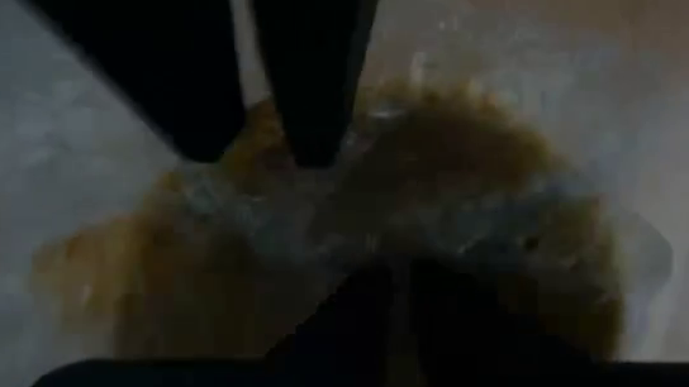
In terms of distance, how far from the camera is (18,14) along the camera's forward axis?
0.467 feet

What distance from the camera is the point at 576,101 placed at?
0.150 meters

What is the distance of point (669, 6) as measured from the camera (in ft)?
0.480

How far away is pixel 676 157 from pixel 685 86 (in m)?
0.027

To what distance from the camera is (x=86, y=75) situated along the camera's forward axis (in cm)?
14.7

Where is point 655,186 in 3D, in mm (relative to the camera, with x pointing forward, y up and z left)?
(158, 3, -124)

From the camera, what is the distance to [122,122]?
0.150 m

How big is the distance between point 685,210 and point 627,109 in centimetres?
5.1

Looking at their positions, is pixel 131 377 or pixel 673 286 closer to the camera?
pixel 131 377

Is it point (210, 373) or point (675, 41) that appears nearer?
point (210, 373)

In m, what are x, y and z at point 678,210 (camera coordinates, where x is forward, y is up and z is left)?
(0.162, -0.007, -0.136)

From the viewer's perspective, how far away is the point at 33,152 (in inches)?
5.92

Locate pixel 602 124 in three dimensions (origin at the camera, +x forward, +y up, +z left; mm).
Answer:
(153, 26, -98)

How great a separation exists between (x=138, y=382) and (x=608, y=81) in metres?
0.175

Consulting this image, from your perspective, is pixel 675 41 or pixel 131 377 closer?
pixel 131 377

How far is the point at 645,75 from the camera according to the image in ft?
0.497

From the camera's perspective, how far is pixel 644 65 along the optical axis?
15.1cm

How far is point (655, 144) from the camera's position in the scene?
15.7 centimetres

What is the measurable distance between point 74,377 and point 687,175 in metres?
0.205

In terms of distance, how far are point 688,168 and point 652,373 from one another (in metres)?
0.171
